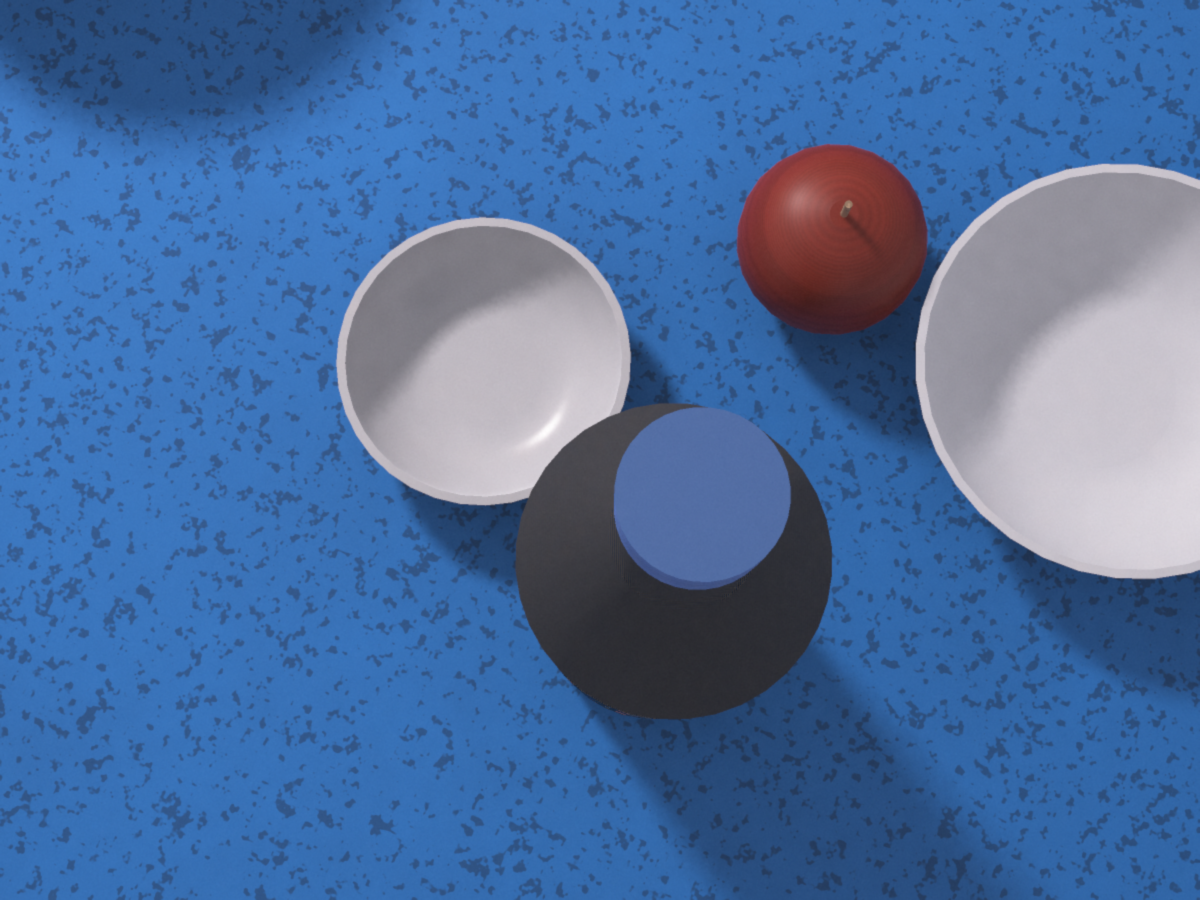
Operator: how far apart the spot at pixel (1177, 563) and the spot at pixel (482, 824)
Use inches.
Robot: 9.8
Operator: how far is the bowl located at (480, 358) from the bottle located at (680, 549) in real life
Use inches.
Robot: 12.5
Operator: Distance of the bottle located at (680, 549) from the lens, in inches?
Robot: 10.9
